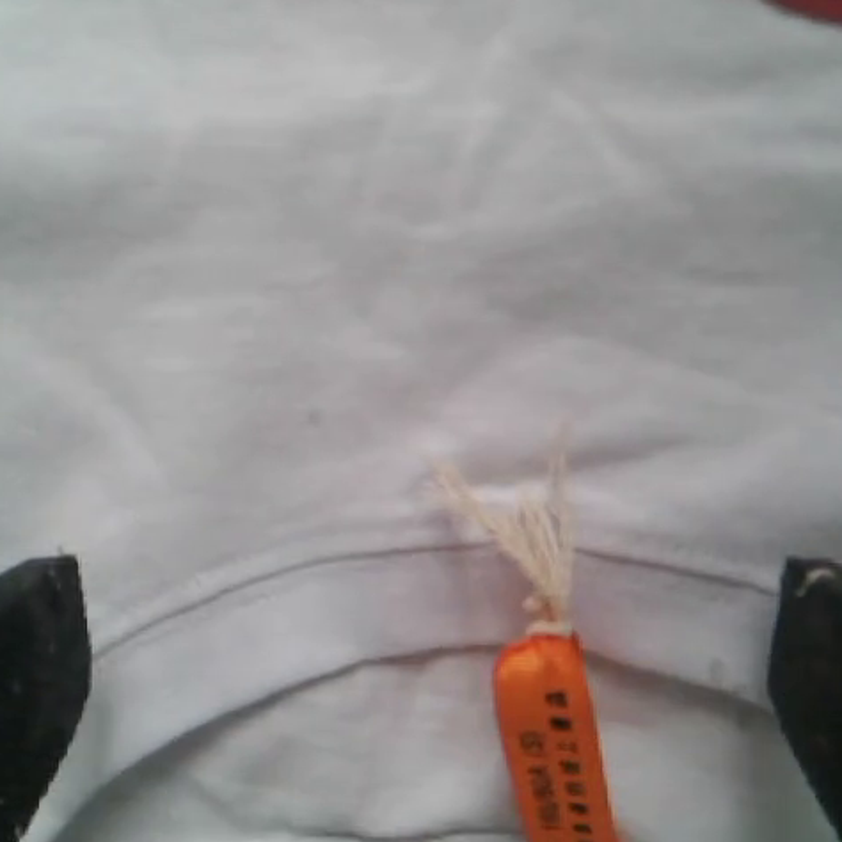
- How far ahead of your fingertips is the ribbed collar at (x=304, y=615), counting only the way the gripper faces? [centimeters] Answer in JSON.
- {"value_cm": 2.1}
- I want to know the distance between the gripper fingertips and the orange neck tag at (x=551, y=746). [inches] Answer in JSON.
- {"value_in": 0.9}
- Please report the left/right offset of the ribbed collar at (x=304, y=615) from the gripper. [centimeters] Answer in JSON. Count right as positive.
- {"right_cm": -2.2}
